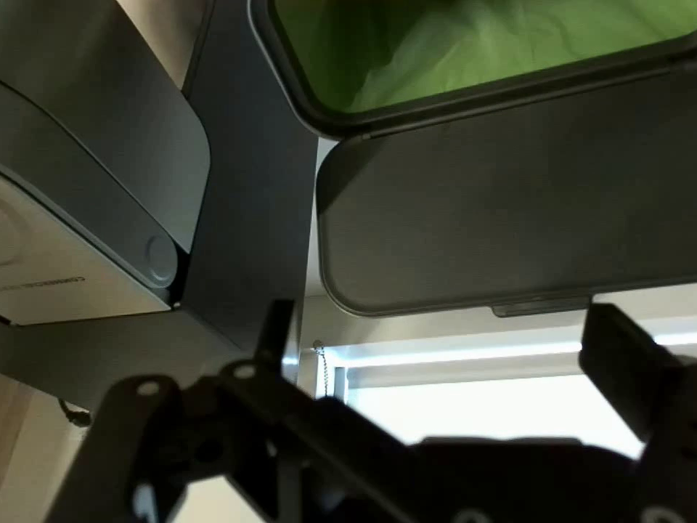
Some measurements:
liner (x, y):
(521,44)
